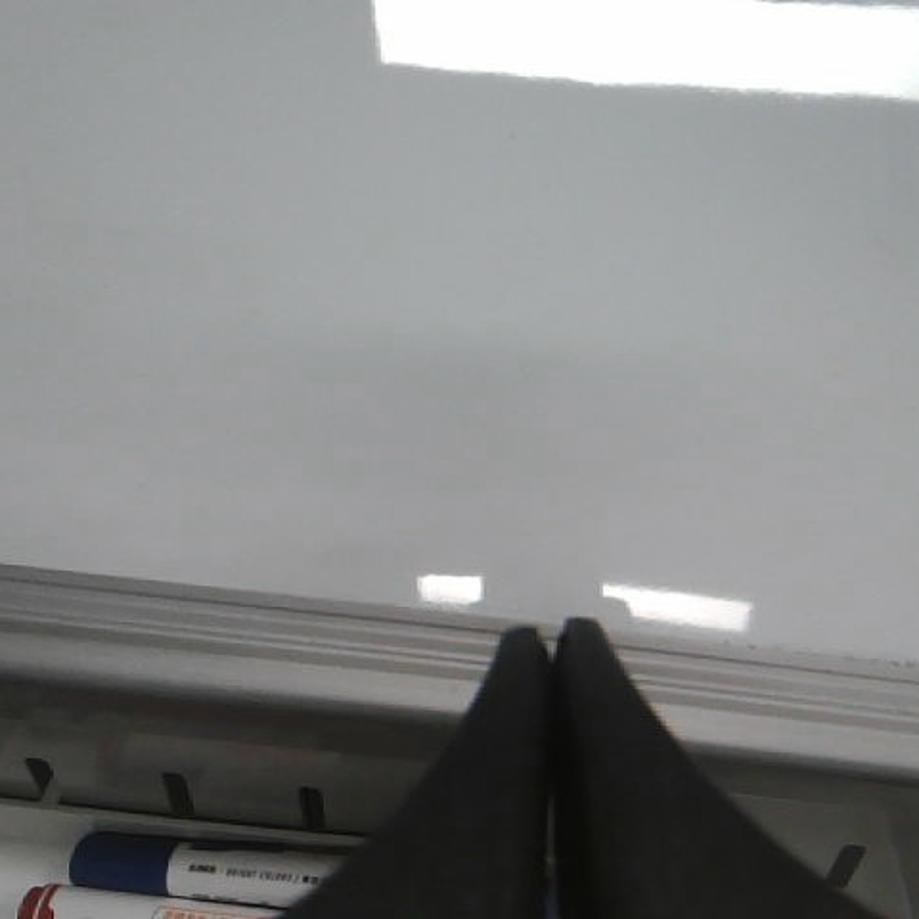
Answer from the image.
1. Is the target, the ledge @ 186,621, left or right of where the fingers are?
Left
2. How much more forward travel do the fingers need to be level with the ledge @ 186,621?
4.8 centimetres
